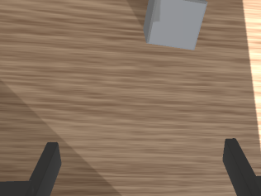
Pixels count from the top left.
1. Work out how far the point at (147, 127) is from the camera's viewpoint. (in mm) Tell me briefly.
The point at (147, 127) appears at a camera distance of 230 millimeters.
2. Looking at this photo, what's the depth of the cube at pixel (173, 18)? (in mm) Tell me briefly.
Seen from the camera, the cube at pixel (173, 18) lies at a depth of 145 millimeters.
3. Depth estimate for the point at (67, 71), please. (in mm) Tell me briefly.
The z-distance from the camera to the point at (67, 71) is 198 millimeters.
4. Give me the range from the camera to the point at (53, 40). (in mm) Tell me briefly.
In camera coordinates, the point at (53, 40) has a depth of 183 millimeters.
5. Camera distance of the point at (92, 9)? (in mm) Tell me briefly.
The point at (92, 9) has a depth from the camera of 172 millimeters.
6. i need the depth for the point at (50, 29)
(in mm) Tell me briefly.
The point at (50, 29) is at a depth of 179 millimeters.
